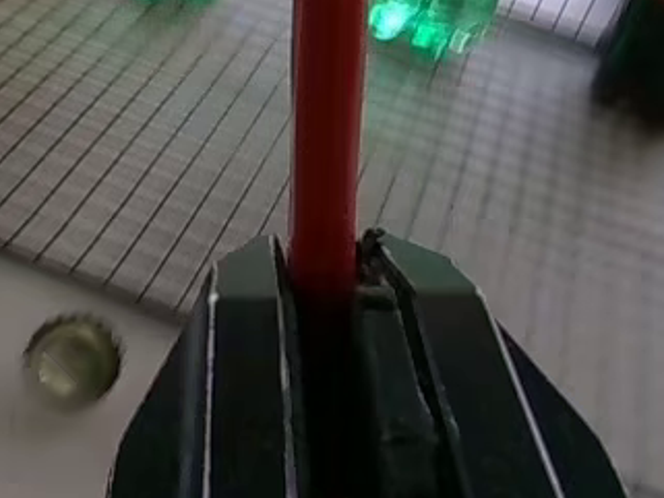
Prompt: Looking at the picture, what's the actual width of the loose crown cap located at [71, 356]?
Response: roughly 0.029 metres

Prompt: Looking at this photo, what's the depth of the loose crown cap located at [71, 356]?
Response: roughly 0.242 metres

